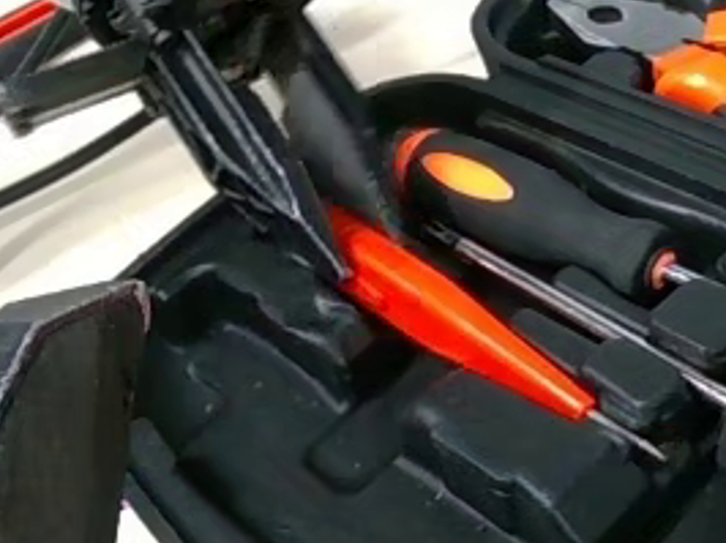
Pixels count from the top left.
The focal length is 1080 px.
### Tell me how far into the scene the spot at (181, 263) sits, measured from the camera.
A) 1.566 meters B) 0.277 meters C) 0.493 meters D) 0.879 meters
B

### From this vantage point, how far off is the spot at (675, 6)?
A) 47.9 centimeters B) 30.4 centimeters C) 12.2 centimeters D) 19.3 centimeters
B

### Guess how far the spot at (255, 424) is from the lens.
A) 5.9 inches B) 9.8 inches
B

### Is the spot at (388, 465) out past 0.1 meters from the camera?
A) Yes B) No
A

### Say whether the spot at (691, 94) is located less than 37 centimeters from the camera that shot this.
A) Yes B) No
A

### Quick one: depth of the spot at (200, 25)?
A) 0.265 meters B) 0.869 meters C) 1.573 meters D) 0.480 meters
A

